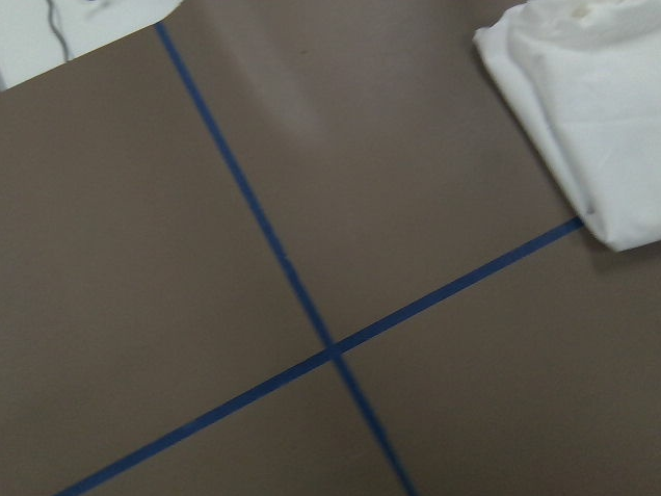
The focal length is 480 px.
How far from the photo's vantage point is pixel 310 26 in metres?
0.52

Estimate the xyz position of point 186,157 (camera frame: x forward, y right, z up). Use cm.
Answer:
(47.6, -14.1, 8.9)

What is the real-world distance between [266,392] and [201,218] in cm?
17.1

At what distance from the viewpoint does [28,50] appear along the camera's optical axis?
66.4 cm

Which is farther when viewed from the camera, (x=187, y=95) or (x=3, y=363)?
(x=187, y=95)

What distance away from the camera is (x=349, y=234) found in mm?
438

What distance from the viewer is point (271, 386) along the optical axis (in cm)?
40.3

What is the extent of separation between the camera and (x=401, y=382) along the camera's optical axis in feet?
1.30

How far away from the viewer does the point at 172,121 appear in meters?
0.49

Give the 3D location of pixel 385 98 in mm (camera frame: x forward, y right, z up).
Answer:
(480, 54, 148)

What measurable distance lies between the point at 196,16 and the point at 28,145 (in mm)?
222

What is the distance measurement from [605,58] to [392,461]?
0.43 m

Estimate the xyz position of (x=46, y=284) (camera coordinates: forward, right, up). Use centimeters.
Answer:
(44.4, -26.1, -3.3)

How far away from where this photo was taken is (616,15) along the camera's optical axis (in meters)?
0.49

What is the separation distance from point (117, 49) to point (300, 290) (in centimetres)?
33.8

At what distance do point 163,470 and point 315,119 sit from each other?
34.1cm

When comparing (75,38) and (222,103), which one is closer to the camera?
(222,103)

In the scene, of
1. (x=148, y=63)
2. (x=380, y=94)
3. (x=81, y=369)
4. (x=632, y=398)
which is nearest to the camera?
(x=632, y=398)

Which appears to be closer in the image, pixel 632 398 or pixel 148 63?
pixel 632 398

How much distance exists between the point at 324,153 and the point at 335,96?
6.5cm

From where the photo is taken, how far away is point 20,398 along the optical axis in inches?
16.26

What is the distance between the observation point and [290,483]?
0.38 meters

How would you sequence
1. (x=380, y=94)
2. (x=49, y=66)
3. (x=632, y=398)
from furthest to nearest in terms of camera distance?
(x=49, y=66), (x=380, y=94), (x=632, y=398)
